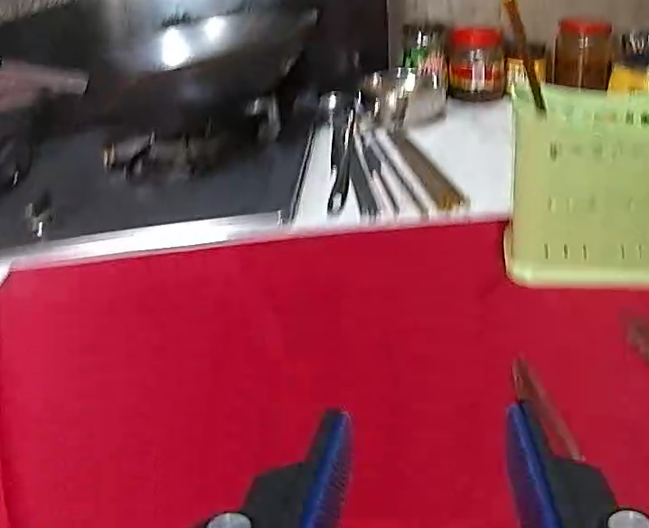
Let me know the depth of the wok near <211, 61>.
=> 20.7 in
Which object, the red cloth near <245, 366> or point <463, 4>, has more distance to the camera?
=> Point <463, 4>
Estimate how far from the lens point <293, 316> is.
=> 15.8 in
Estimate the camera's range to the green slotted utensil holder near <595, 190>.
=> 13.7 in
Depth estimate for point <371, 200>, please.
=> 21.4 in
